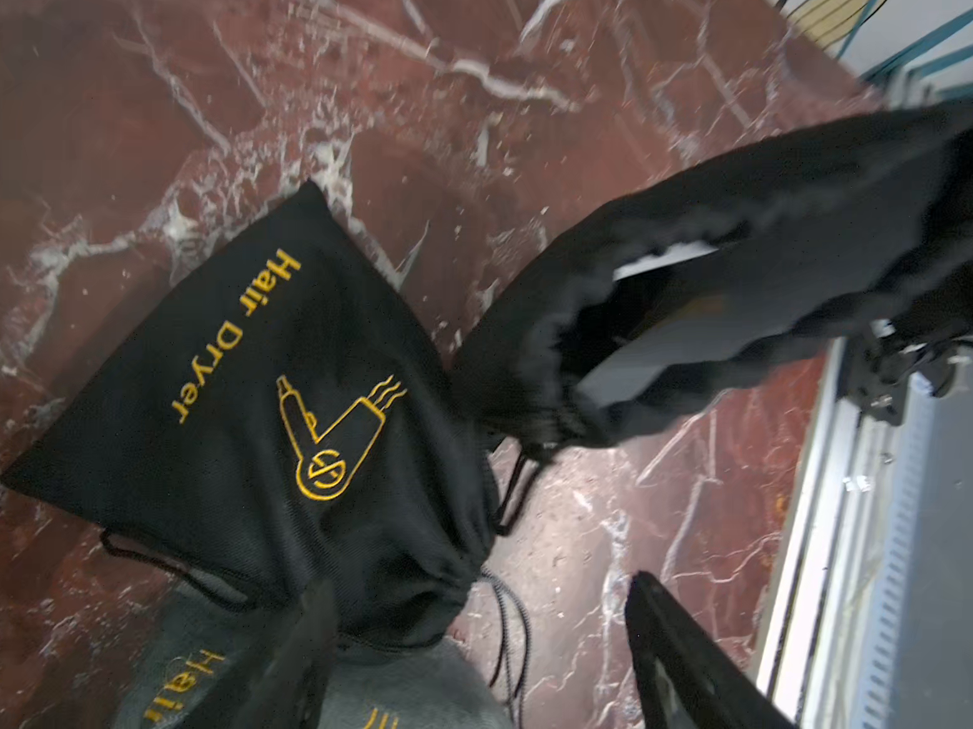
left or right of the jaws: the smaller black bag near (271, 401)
left
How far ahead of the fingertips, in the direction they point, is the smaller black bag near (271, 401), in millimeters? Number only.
105
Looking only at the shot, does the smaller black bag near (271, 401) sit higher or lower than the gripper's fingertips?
higher
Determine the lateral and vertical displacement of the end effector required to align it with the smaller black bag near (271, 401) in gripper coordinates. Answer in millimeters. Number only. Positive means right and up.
(-99, -20)
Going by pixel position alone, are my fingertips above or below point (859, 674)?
above
